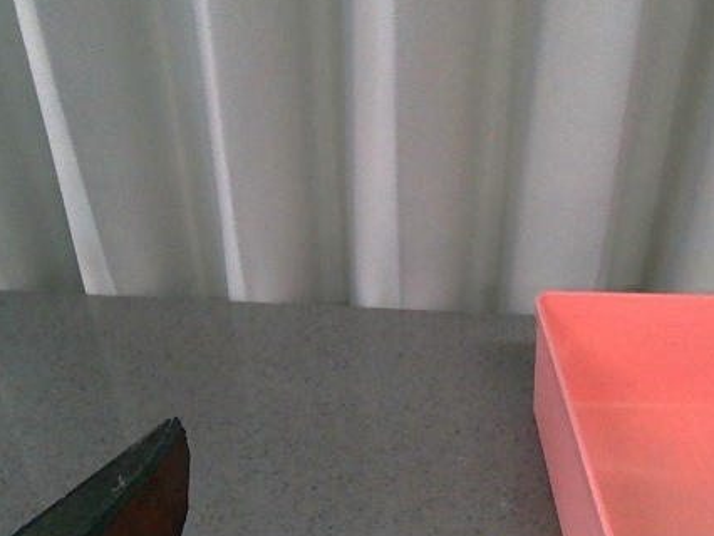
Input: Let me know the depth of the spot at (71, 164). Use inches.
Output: 26.0 in
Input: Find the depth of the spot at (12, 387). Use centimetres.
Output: 60.3 cm
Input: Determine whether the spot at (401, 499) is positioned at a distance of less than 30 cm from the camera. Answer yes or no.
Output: No
